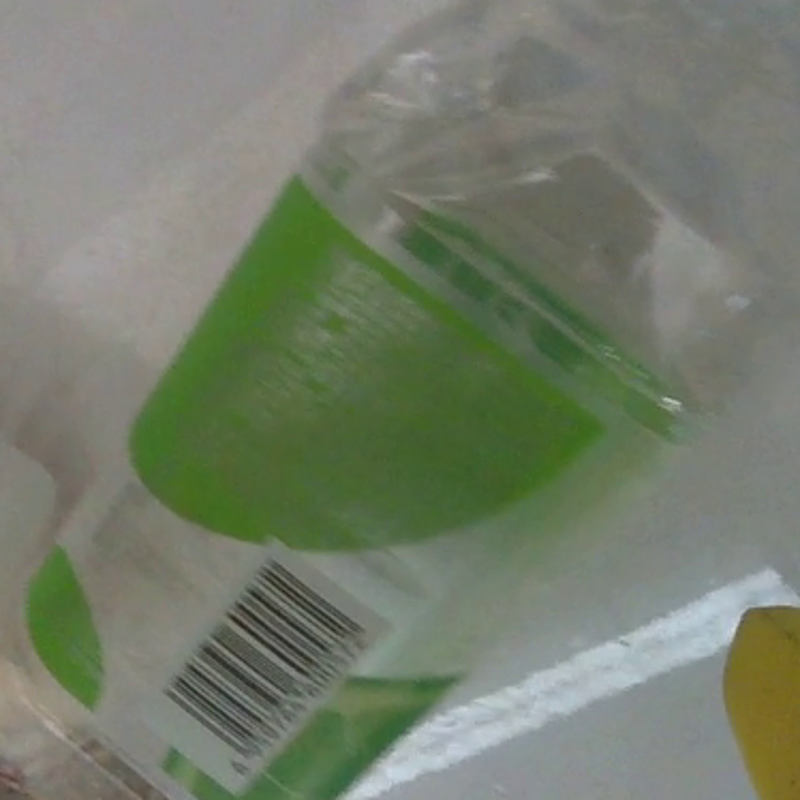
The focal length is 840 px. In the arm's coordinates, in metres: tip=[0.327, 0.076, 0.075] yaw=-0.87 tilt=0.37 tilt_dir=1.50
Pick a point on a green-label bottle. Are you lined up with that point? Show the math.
Green-label bottle: pixel (411, 388)
Going straight down, the gripper lands at: (317, 632)
Gap right in the image ~ 0.010 m
Gap up in the image ~ 0.030 m
Image right, in the arm's axes = (cos(yaw), sin(yaw)) = (cos(-0.87), sin(-0.87)) = (0.645, -0.764)
Image up, in the arm's axes = (-sin(yaw), cos(yaw)) = (0.764, 0.645)
Move = gap right * image right + gap up * image up = 0.010 * (0.645, -0.764) + 0.030 * (0.764, 0.645) = (0.029, 0.012) m
Goal = tip + move = (0.327, 0.076) + (0.029, 0.012) = (0.356, 0.088) m
Length of the move = sqrt(0.029**2 + 0.012**2) = 0.031 m
Lined up (within 0.02 m)? 0.031 >= 0.02, so no
